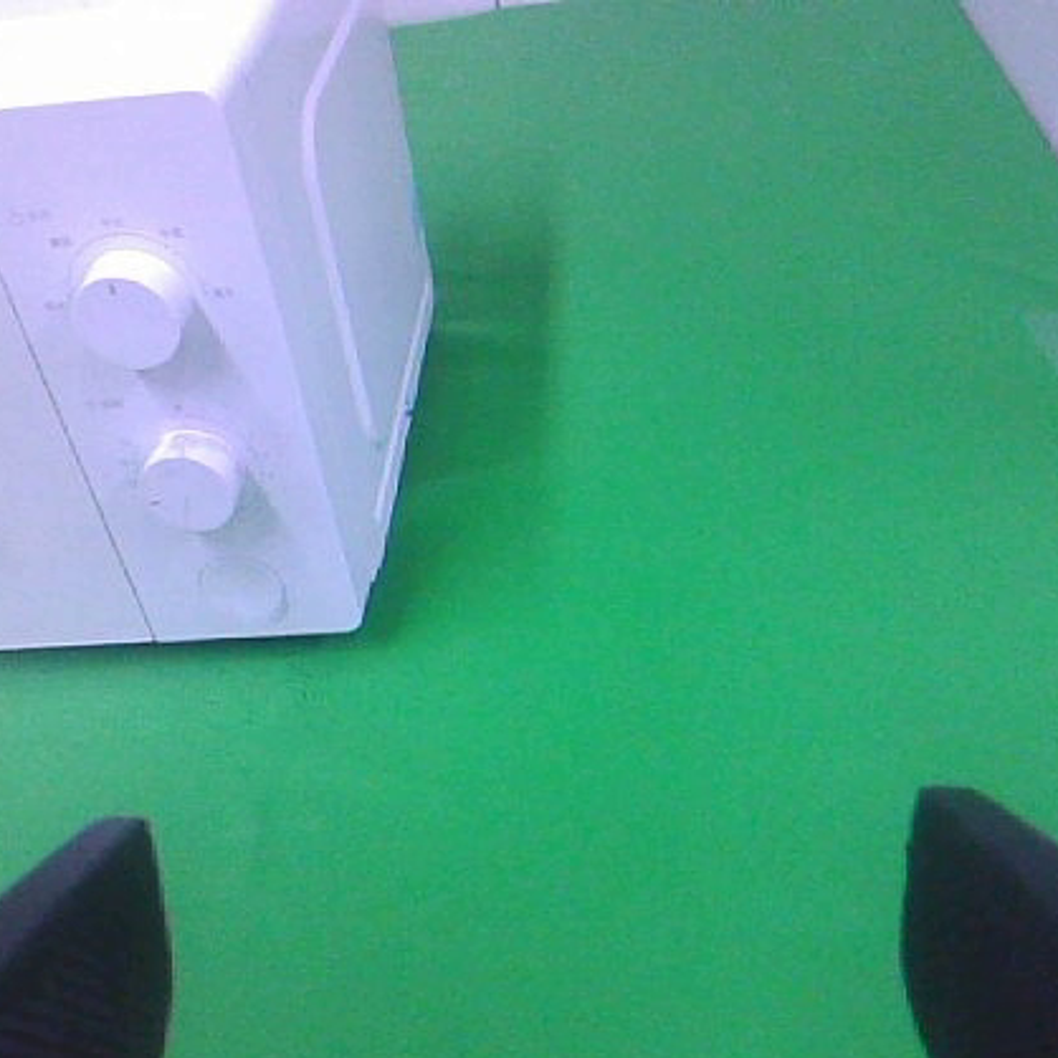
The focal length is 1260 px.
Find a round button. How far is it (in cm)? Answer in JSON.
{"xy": [135, 302], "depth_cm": 42.0}
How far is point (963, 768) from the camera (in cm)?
48.7
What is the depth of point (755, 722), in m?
0.510
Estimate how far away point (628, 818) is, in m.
0.477
